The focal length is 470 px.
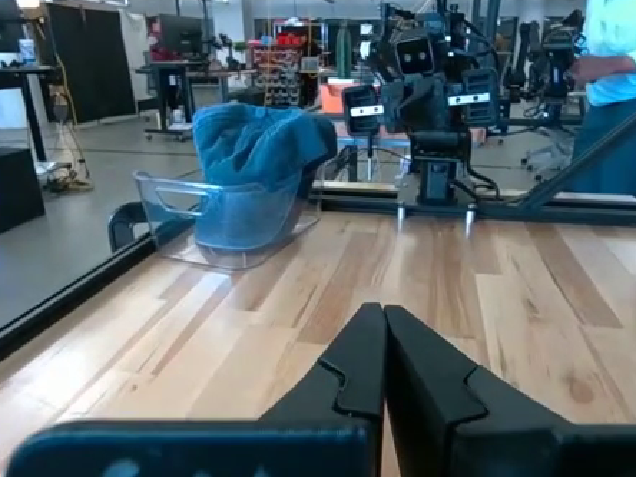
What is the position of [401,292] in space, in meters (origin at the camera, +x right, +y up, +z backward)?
(0.091, -0.059, -0.495)

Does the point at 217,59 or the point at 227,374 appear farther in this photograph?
the point at 217,59

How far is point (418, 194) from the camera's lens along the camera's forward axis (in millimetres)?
752

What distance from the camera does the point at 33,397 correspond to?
0.37m

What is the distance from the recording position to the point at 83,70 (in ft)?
12.24

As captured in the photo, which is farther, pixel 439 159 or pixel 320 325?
pixel 439 159

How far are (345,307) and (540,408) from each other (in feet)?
1.36

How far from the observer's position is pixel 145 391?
370 millimetres

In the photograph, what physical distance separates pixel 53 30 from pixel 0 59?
0.42 m

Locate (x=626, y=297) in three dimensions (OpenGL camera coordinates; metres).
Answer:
(0.326, -0.062, -0.465)

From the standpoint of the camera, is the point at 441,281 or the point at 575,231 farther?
the point at 575,231

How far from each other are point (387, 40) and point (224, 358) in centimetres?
42.7

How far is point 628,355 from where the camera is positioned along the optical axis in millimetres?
375

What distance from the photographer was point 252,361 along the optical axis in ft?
1.30

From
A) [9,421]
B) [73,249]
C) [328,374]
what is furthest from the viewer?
[73,249]

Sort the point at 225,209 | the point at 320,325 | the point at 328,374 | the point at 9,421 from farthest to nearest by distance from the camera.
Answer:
the point at 225,209
the point at 320,325
the point at 9,421
the point at 328,374

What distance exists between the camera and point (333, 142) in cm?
64.1

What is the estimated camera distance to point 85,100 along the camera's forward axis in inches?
148.66

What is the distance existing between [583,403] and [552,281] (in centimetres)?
20.0

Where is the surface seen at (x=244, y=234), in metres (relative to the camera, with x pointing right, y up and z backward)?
(-0.093, 0.005, -0.603)

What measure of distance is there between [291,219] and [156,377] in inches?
12.57

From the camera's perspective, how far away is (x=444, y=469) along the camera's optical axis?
0.205ft

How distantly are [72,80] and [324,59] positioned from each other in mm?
1943
